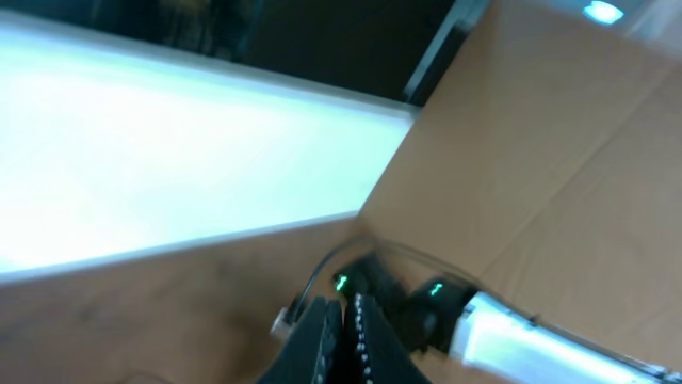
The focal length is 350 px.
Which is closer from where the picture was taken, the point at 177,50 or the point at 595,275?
the point at 177,50

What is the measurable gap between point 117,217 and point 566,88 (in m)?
0.948

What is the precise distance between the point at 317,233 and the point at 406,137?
0.392 meters

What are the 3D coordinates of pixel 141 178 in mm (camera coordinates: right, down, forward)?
(-331, -23, 562)

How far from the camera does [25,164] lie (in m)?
0.440

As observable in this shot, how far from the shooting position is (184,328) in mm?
595

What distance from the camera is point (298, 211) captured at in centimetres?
94.4

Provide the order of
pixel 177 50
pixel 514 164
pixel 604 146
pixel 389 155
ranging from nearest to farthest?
pixel 177 50, pixel 604 146, pixel 514 164, pixel 389 155

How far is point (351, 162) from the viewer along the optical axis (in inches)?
37.64

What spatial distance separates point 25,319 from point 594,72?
3.689ft

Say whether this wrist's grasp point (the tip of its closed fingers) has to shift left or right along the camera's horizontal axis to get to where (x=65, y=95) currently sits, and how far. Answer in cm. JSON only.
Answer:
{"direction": "left", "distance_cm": 34.1}

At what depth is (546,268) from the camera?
82.7 cm

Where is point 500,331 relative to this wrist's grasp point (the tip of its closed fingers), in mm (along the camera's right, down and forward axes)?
(151, 99, 234)

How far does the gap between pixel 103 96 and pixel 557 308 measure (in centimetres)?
99.0

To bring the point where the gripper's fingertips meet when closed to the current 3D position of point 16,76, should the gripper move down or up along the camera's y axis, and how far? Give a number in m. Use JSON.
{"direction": "up", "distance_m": 0.163}

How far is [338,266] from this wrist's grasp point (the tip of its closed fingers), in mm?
851

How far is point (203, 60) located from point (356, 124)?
1.313ft

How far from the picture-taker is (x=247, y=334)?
25.36 inches

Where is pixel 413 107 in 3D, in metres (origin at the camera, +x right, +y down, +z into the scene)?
(0.207, -0.250, 1.016)

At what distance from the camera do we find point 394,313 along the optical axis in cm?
37.6

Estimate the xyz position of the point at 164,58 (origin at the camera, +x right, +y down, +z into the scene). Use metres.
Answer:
(-0.259, -0.194, 0.497)

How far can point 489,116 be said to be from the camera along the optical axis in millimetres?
887

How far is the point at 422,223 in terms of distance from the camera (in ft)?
3.379

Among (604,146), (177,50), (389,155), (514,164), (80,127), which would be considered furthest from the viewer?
(389,155)

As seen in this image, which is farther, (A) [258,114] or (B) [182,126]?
(A) [258,114]

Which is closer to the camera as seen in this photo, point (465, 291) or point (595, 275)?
point (465, 291)

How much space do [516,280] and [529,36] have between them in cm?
59.6
